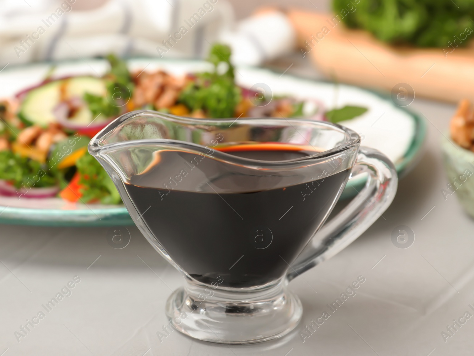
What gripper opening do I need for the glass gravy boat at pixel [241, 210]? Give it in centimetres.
Somewhere near 11 centimetres.

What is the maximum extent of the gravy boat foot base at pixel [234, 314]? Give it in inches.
It comes to about 2 inches.

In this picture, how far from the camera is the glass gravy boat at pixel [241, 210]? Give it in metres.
It's 0.32 metres away.

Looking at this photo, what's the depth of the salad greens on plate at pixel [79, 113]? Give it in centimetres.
Roughly 51 centimetres.

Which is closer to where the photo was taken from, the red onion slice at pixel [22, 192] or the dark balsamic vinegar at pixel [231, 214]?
The dark balsamic vinegar is closer to the camera.

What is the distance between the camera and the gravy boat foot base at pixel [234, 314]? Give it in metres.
Roughly 0.33 metres from the viewpoint.

